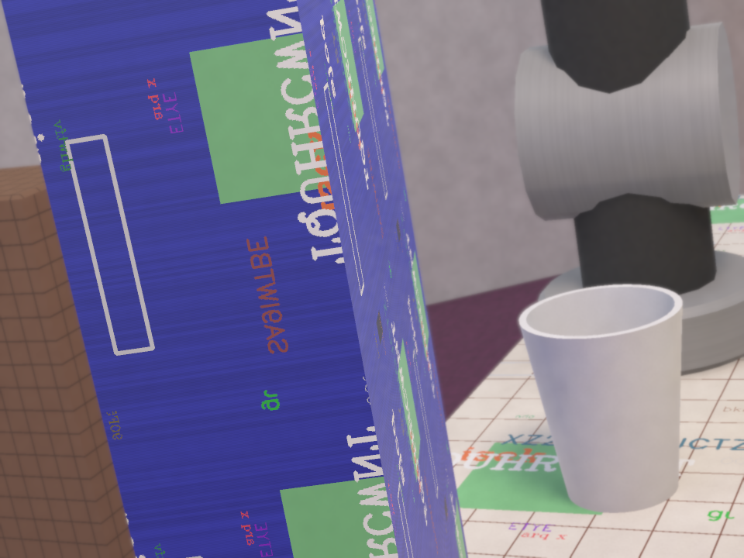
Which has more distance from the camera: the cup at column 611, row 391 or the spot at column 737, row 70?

The spot at column 737, row 70.

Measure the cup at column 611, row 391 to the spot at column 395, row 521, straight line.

24.6 centimetres.

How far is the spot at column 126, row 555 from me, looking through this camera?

137.0 centimetres.

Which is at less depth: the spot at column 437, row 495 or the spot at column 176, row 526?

The spot at column 176, row 526.

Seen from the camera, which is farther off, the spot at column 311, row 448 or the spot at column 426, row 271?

The spot at column 426, row 271.

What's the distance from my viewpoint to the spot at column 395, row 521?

28.7 centimetres.

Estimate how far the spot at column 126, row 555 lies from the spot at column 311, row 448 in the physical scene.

114.7 centimetres.

